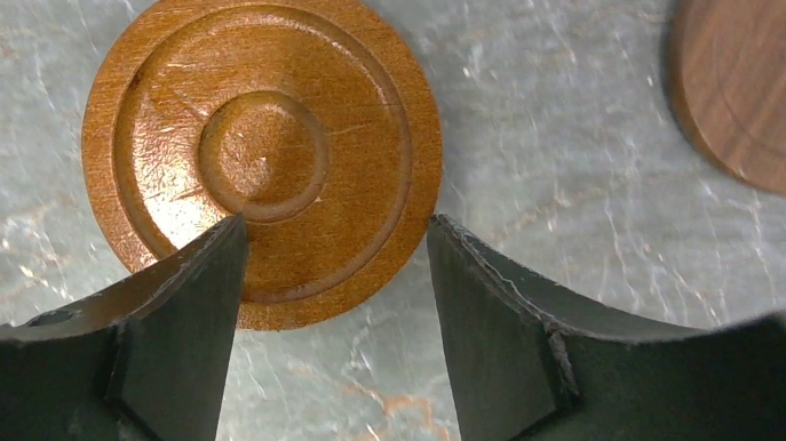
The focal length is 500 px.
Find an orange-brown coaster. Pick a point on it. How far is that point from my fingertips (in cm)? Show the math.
Where the fingertips would meet: pixel (335, 224), depth ≈ 15.0 cm
Orange-brown coaster: pixel (260, 115), depth ≈ 15.2 cm
Forward = object depth - fingertip depth = 15.2 - 15.0 = 0.2 cm
Right of the fingertips ≈ -2.3 cm
Down from the fingertips ≈ -3.3 cm
Distance = √(forward² + right² + down²) = √(0.2² + (-2.3)² + (-3.3)²) = 4.0 cm
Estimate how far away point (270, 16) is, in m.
0.146
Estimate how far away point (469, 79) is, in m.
0.156
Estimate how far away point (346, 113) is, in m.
0.150
